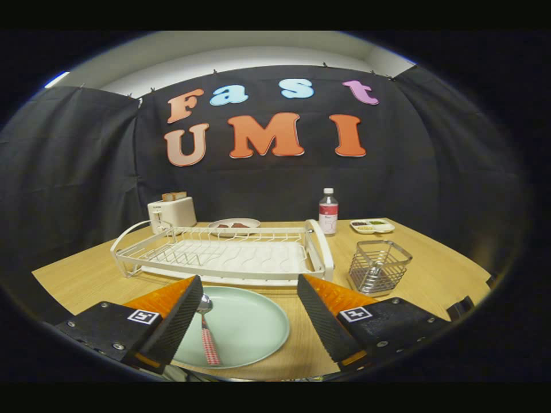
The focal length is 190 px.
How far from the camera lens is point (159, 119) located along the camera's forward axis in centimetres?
86.0

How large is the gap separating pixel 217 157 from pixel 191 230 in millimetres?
494

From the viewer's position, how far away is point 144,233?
0.652m

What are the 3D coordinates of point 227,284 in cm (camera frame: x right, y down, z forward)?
(-8.4, 16.6, 31.3)

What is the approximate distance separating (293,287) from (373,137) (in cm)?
85.3

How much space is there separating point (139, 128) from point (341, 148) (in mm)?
1195

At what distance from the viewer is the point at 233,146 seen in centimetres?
84.5

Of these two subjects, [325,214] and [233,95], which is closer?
[325,214]

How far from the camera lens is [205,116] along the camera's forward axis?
2.732 ft

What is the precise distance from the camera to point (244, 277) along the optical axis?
27.8 centimetres

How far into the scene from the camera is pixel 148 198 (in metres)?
0.945

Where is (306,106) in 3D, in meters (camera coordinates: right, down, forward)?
(0.172, -0.549, 0.779)

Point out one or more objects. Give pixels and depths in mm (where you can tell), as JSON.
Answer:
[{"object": "plate", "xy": [244, 327], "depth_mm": 197}, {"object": "toaster", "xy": [171, 212], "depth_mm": 615}, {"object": "wire basket", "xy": [379, 266]}, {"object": "spoon", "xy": [208, 332], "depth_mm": 170}, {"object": "dish rack", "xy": [221, 255], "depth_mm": 466}]

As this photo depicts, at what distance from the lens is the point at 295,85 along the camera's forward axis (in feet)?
2.503

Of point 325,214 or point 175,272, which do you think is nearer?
point 175,272

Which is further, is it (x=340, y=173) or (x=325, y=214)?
(x=340, y=173)

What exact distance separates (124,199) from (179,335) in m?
1.137

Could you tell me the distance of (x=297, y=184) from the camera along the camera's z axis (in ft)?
2.774
